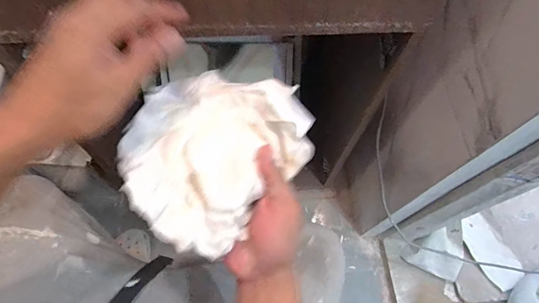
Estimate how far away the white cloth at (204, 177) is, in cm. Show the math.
Endpoints: (117, 152), (315, 152)
Actual size ≈ 19.3 cm
Apparent size = 315 - 117 = 198 px
Focal length ≈ 350 px
Distance = focal length × actual size / apparent size = 350 × 19.3 / 198 = 34.1 cm
